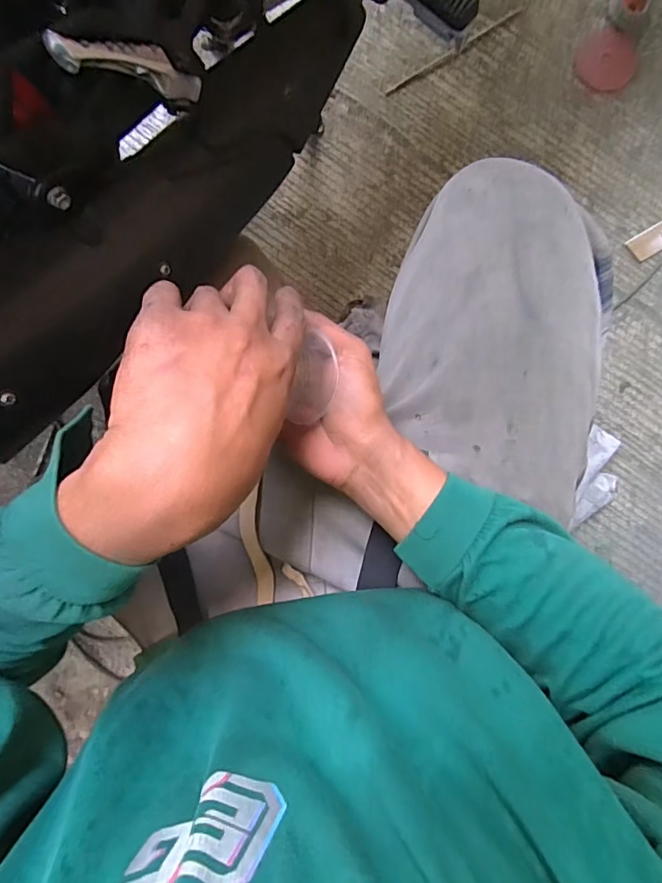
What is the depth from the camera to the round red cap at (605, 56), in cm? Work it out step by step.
Edge pixels: (605, 26), (605, 93)
Physical size across the view ≈ 10.6 cm
Apparent size = 93 - 26 = 67 px
Focal length ≈ 480 px
Depth = focal length · physical size / apparent size = 480 · 10.6 / 67 = 75.9 cm
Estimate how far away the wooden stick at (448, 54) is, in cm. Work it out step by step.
Edge pixels: (386, 96), (522, 6)
Physical size across the view ≈ 25.9 cm
Apparent size = √((522 - 386)² + (96 - 6)²) = 163 px
Depth = focal length · physical size / apparent size = 480 · 25.9 / 163 = 76.3 cm
